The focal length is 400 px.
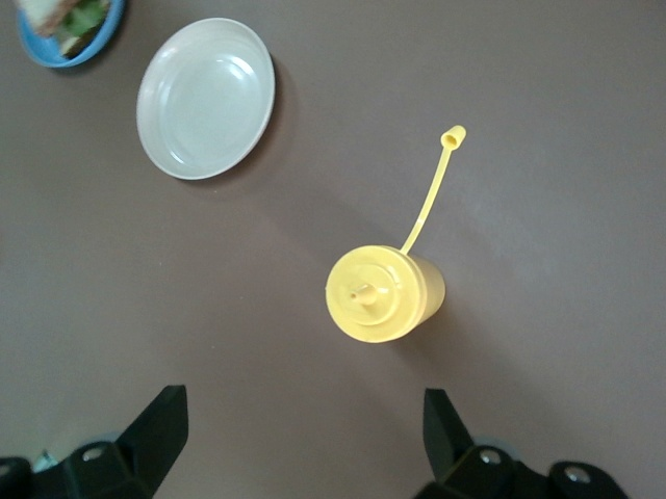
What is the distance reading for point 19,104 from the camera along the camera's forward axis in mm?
629

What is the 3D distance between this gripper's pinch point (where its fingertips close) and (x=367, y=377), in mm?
261

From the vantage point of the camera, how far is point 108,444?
110 mm

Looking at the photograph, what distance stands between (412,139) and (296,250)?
171 millimetres

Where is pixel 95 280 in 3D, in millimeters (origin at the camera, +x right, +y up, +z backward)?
(-330, -40, -549)

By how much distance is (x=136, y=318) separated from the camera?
20.43 inches

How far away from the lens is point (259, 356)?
0.46m

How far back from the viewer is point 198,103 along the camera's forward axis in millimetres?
503

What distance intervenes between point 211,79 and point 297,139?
0.480ft

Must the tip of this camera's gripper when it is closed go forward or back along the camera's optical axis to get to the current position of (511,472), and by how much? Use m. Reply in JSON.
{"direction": "back", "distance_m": 0.065}

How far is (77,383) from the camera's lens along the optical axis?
546 millimetres

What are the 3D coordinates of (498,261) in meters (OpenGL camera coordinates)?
(0.154, -0.010, -0.378)

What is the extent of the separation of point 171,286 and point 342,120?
0.958 feet

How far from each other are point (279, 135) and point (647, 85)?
1.170 ft

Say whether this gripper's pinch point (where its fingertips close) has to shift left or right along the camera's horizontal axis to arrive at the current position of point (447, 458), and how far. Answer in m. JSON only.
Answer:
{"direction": "right", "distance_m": 0.043}

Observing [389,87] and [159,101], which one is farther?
[159,101]

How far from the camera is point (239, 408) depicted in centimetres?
45.9

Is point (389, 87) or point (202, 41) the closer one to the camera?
point (389, 87)

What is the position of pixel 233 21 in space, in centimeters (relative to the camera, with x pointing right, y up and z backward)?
(-12.0, 27.1, -46.9)

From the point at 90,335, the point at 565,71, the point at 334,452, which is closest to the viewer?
the point at 565,71

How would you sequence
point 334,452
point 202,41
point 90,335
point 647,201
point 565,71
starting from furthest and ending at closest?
1. point 90,335
2. point 202,41
3. point 334,452
4. point 565,71
5. point 647,201

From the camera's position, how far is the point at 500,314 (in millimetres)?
374

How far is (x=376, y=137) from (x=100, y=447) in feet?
1.24

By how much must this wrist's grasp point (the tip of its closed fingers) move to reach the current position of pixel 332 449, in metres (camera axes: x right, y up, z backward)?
(0.008, -0.148, -0.255)

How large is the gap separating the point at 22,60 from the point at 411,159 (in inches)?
25.55

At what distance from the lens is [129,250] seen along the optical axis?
0.53 m

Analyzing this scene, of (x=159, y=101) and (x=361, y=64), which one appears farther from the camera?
(x=159, y=101)
